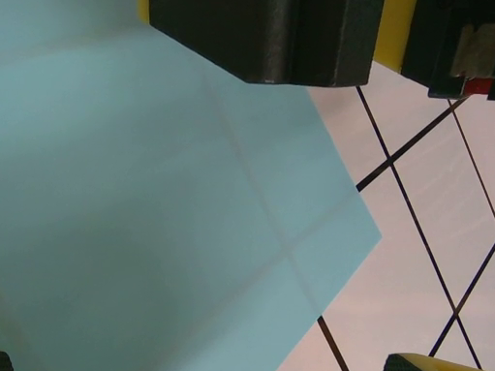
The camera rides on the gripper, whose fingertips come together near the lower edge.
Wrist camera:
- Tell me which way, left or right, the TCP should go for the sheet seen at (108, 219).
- left
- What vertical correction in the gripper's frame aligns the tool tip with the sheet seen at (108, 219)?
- 2.3 centimetres up
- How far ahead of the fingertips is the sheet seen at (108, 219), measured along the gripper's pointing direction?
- 3.9 centimetres
